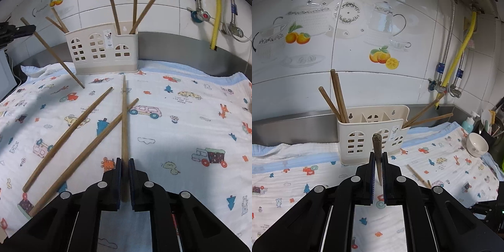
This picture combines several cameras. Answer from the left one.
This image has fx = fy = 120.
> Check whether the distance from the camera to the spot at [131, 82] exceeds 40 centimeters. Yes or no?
No
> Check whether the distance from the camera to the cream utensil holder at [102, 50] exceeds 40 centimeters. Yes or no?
No
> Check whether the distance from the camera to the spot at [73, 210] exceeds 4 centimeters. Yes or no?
Yes
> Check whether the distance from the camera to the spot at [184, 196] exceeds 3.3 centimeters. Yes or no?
Yes
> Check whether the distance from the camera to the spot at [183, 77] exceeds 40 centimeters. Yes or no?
No
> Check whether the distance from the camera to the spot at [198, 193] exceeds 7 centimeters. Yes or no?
Yes
